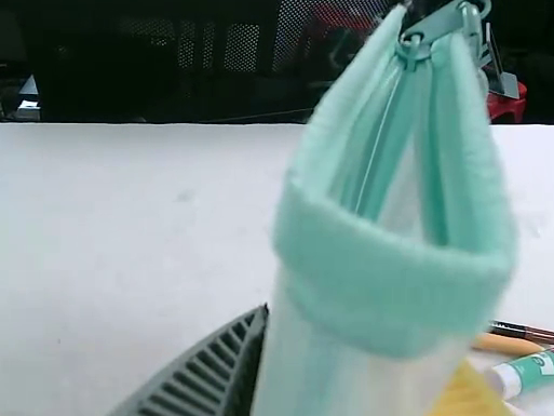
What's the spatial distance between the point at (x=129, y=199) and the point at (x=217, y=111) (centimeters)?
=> I'd say 32.8 cm.
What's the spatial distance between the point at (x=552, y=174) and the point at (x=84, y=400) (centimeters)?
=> I'd say 49.6 cm.
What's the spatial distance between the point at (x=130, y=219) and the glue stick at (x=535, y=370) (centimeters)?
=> I'd say 31.0 cm.
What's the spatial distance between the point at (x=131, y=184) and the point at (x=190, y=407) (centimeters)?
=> I'd say 35.8 cm.
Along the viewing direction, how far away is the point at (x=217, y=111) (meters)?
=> The camera is 0.711 m from the point at (x=217, y=111).
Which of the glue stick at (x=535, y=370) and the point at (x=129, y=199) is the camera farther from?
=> The point at (x=129, y=199), I'd say.
